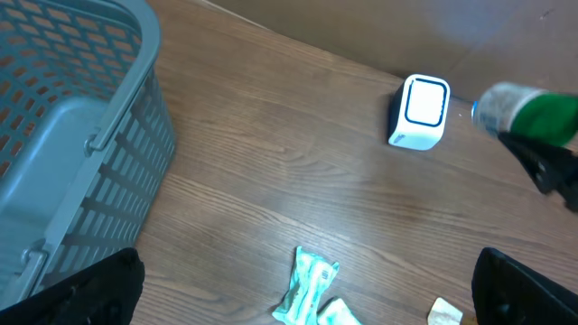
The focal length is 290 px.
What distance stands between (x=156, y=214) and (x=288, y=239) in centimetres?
23.4

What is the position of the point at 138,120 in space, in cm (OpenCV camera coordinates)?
(-17.5, -5.0, 33.6)

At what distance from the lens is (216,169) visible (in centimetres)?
54.4

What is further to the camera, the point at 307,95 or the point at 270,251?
the point at 307,95

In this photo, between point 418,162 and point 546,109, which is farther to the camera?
point 418,162

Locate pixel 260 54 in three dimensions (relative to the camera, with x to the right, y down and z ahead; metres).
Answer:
(-0.065, -0.236, 0.633)

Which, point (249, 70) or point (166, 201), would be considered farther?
point (249, 70)

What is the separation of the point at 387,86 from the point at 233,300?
524 mm

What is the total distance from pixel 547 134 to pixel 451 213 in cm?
28.1

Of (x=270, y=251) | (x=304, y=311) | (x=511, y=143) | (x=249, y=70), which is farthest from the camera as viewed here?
(x=249, y=70)

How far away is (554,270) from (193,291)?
2.162 ft

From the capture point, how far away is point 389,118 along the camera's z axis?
61.3cm

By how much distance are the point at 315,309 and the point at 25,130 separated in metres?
0.57

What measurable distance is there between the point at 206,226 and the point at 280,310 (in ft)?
0.61

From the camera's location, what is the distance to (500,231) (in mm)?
561

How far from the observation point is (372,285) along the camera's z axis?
0.51 meters

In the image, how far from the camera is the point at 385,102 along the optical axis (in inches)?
24.66

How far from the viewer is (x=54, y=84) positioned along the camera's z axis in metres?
0.50

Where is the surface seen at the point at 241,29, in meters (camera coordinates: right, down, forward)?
(-0.109, -0.298, 0.649)

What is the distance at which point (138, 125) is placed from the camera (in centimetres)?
34.0

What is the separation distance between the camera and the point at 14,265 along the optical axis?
17.93 inches

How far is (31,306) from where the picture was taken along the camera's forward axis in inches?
2.36

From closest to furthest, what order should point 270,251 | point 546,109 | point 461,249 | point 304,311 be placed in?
point 546,109 < point 304,311 < point 270,251 < point 461,249
